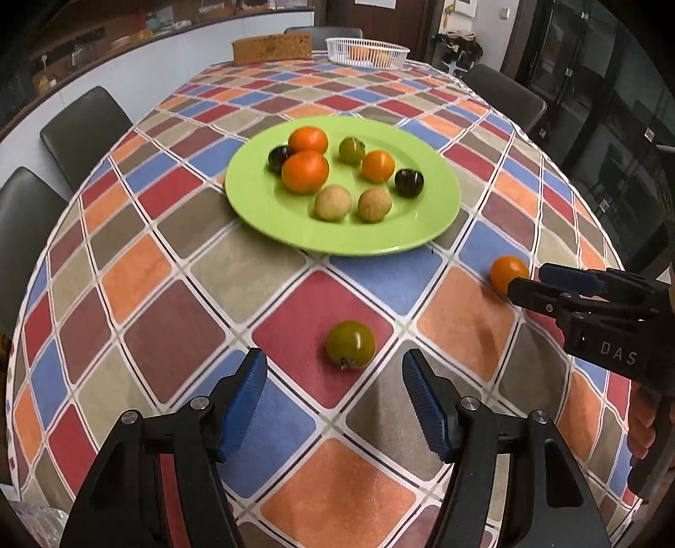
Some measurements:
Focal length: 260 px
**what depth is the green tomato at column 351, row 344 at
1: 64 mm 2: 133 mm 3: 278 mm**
2

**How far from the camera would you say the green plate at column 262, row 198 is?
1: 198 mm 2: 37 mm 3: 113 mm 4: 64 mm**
1

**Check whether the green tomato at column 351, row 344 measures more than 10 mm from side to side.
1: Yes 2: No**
1

